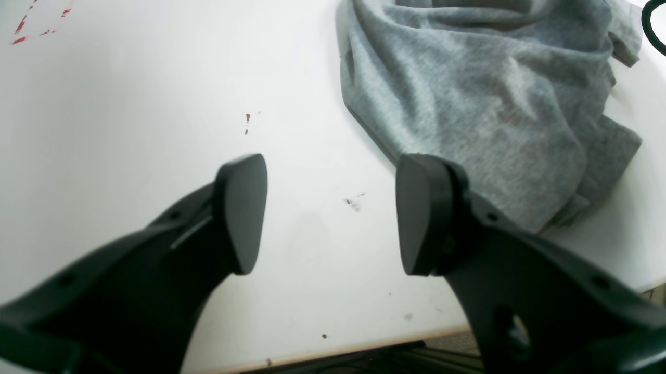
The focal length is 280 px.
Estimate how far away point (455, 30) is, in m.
0.255
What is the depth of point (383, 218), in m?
0.207
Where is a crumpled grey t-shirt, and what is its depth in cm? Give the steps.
Pixel: (484, 104)
Opposite edges: (354, 116), (606, 116)
Apparent size = 606 - 354 = 252 px
Real size ≈ 21.8 cm
Distance = focal length * real size / apparent size = 280 * 21.8 / 252 = 24.2 cm
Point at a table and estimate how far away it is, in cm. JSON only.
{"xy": [130, 129], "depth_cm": 25.9}
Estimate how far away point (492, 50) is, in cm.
22.7
